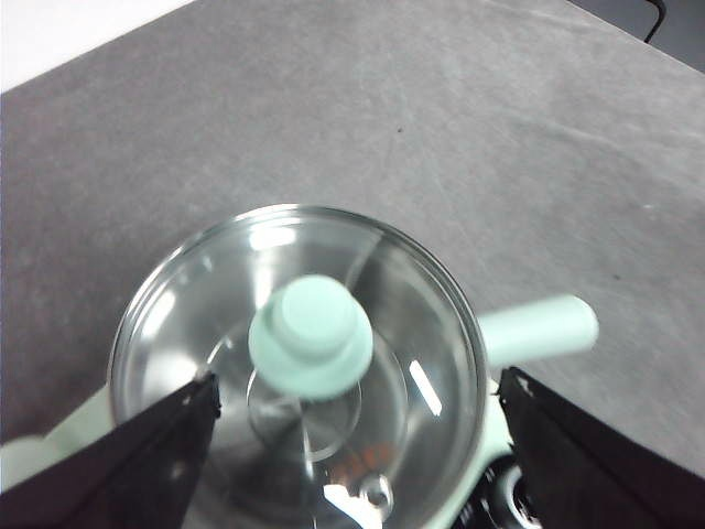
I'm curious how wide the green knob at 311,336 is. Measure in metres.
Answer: 0.047
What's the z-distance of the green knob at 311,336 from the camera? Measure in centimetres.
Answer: 18.1
